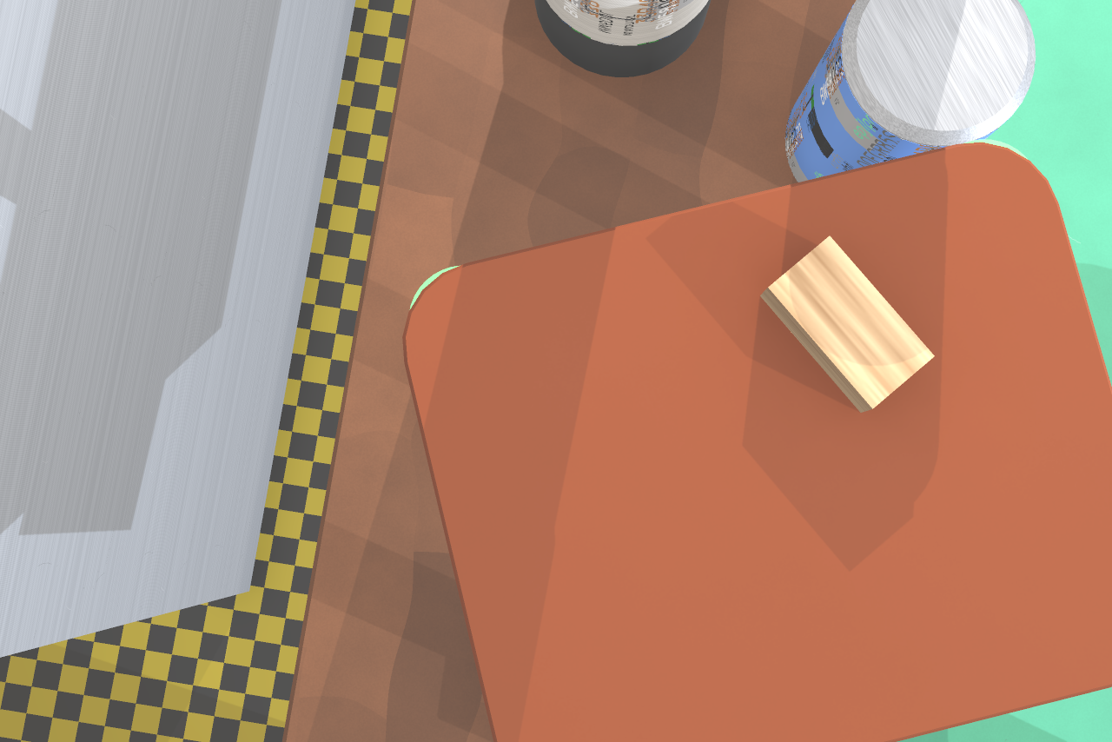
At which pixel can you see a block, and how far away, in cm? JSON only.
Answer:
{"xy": [846, 325], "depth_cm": 34.6}

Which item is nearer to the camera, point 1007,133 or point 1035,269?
point 1035,269

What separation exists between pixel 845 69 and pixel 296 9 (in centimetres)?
80.8

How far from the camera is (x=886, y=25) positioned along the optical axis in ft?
1.495

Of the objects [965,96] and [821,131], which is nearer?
[965,96]

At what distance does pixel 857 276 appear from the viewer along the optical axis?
347mm

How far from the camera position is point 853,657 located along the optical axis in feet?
1.151

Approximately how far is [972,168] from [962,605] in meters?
0.116

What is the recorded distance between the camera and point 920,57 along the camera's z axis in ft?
1.491

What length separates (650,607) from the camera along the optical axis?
352 mm

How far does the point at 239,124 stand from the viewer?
1.047m

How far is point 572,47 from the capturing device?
0.563 metres

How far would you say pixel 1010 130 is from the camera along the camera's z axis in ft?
1.893

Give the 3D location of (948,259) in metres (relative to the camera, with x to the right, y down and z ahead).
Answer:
(0.105, -0.030, 0.362)

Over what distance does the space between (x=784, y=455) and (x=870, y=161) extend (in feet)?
0.576

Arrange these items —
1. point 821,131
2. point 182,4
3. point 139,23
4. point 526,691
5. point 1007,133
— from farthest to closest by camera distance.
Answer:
1. point 182,4
2. point 139,23
3. point 1007,133
4. point 821,131
5. point 526,691

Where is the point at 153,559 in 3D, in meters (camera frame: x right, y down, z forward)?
(-0.299, 0.140, 1.000)

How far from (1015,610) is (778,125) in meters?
0.282
